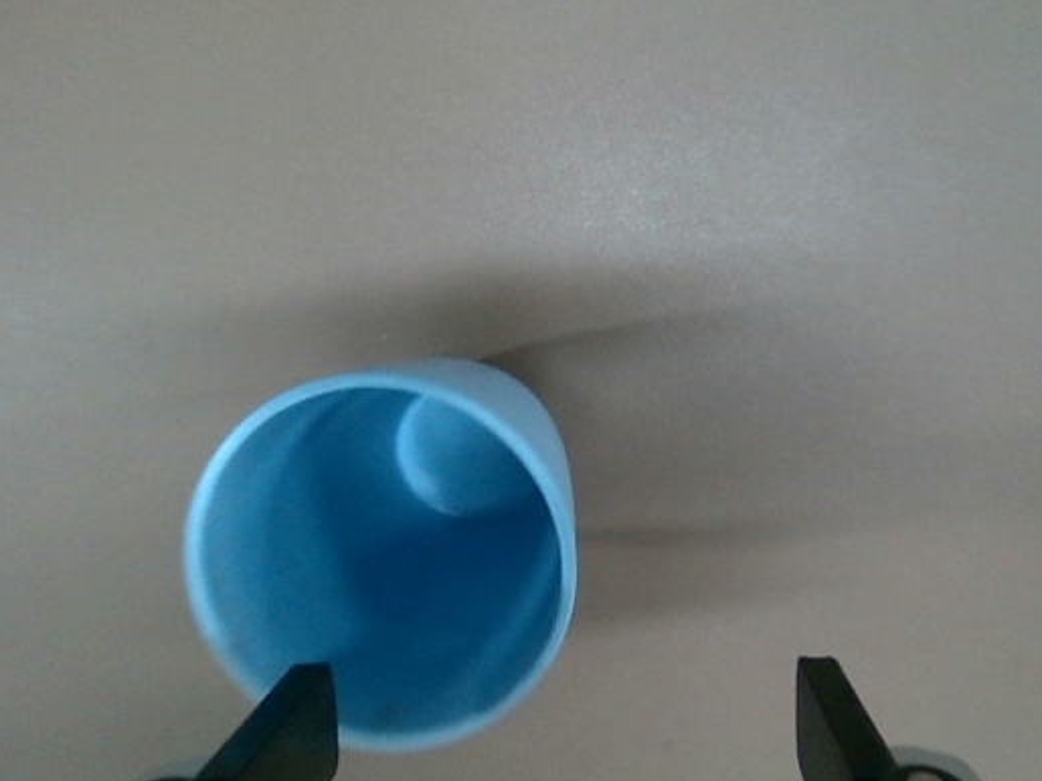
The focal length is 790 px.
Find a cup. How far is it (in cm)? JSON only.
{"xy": [381, 529], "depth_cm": 24.0}
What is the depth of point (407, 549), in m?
0.240
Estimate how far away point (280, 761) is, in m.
0.125
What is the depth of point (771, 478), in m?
0.263
